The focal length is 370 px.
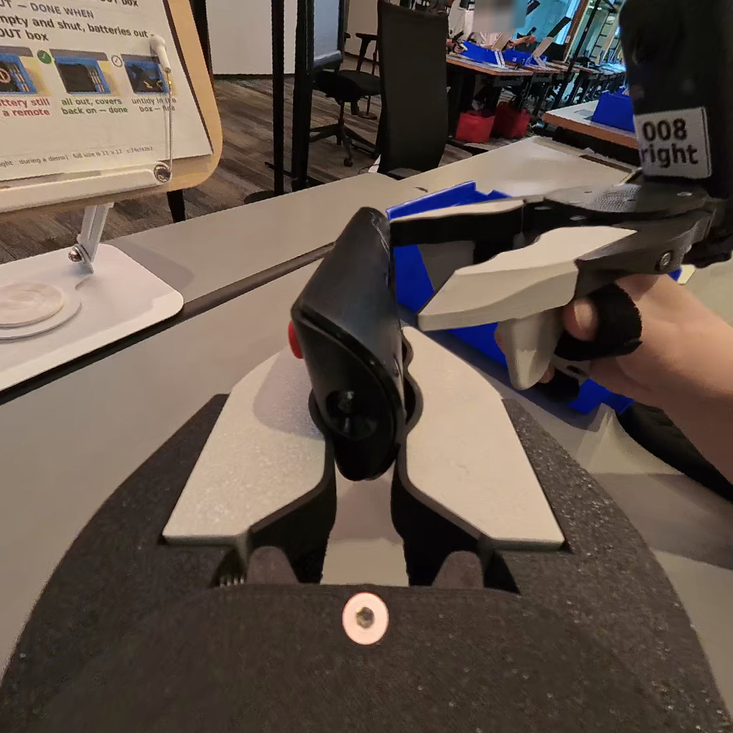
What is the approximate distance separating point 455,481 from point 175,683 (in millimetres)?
51

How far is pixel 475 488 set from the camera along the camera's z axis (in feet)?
0.237

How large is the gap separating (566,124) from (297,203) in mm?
1522

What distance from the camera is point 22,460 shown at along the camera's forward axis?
0.249m

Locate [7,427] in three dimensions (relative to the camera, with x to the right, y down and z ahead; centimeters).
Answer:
(-24.8, 4.2, 26.2)

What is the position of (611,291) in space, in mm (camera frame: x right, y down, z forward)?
(96, -30, 144)

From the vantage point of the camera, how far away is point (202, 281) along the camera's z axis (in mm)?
417

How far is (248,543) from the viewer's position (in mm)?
63

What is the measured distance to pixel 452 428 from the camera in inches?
3.38

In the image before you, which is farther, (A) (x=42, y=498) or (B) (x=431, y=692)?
(A) (x=42, y=498)

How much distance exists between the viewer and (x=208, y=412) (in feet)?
0.291

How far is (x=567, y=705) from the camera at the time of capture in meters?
0.044

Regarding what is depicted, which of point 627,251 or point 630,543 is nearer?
point 630,543

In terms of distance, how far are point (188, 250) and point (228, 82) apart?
5235 millimetres

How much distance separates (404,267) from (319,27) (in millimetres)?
646

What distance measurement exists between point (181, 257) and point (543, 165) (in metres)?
1.231

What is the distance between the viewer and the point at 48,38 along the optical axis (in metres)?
0.220

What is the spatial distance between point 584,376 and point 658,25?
162mm

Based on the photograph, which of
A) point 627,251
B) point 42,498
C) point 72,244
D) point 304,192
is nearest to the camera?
point 627,251

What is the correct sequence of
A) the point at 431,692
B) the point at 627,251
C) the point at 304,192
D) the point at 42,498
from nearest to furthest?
the point at 431,692, the point at 627,251, the point at 42,498, the point at 304,192

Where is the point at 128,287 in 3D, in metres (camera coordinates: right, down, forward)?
(-0.245, -0.082, 0.384)

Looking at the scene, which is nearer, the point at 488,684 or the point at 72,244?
the point at 488,684

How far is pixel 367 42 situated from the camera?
285.7cm
